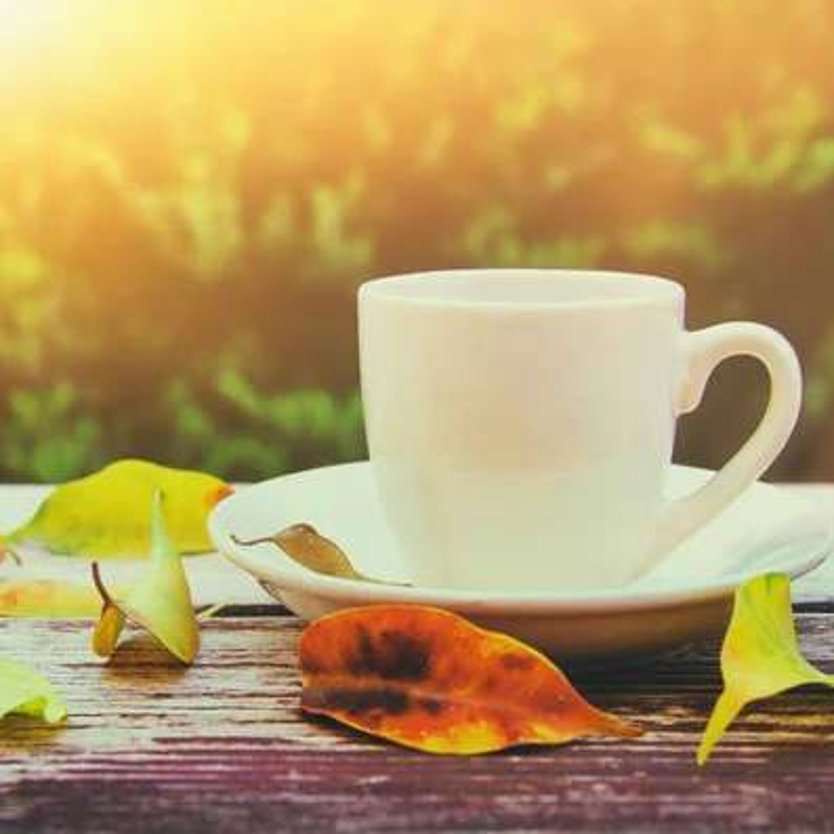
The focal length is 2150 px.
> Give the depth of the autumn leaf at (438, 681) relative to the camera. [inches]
It's 18in away.
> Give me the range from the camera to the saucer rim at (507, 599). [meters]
0.45m or so.
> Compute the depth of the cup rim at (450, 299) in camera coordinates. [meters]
About 0.55m from the camera.
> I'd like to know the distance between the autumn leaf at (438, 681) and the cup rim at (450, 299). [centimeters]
roughly 14cm
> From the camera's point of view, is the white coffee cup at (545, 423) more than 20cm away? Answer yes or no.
Yes
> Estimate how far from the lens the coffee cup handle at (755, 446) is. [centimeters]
Somewhere near 51cm.
